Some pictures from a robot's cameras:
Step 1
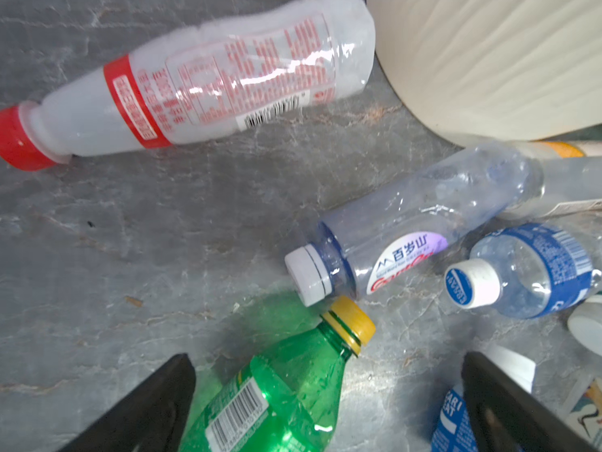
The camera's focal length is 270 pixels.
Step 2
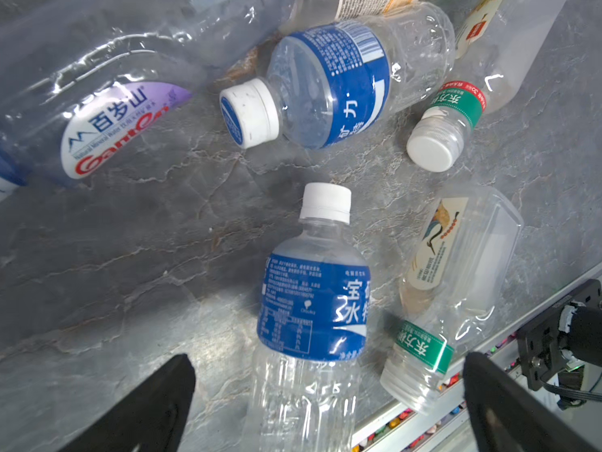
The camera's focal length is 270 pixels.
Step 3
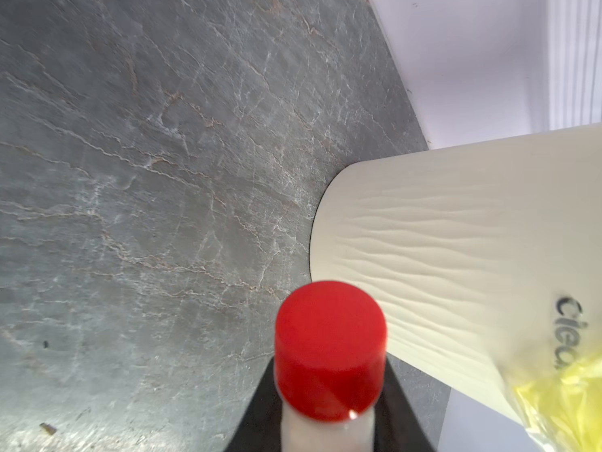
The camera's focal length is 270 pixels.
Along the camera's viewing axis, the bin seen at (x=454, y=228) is 204 mm out.
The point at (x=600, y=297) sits 139 mm from the camera.
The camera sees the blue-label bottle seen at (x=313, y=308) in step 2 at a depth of 140 mm.
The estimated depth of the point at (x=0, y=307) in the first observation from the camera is 166 mm.
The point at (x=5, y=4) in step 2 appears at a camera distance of 142 mm.
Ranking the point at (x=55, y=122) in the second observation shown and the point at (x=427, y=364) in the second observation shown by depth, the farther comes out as the point at (x=427, y=364) in the second observation shown.
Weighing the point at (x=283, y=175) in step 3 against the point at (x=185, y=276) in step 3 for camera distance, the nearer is the point at (x=185, y=276) in step 3.
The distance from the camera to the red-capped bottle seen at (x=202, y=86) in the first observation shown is 141 mm.
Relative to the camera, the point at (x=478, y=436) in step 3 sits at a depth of 683 mm.
